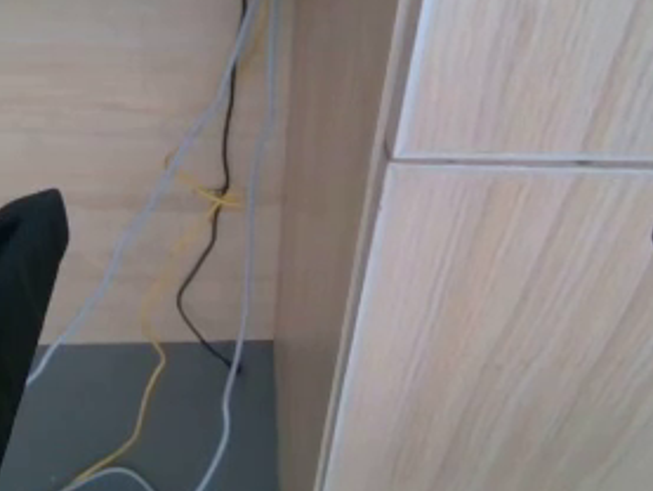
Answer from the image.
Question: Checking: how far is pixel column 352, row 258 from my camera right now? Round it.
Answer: Around 0.45 meters

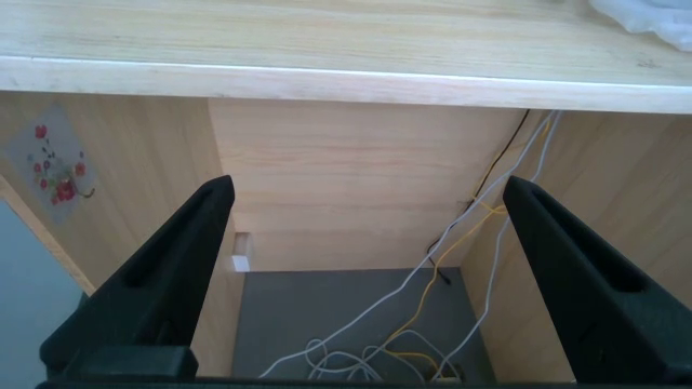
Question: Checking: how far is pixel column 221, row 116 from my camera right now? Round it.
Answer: Around 0.68 meters

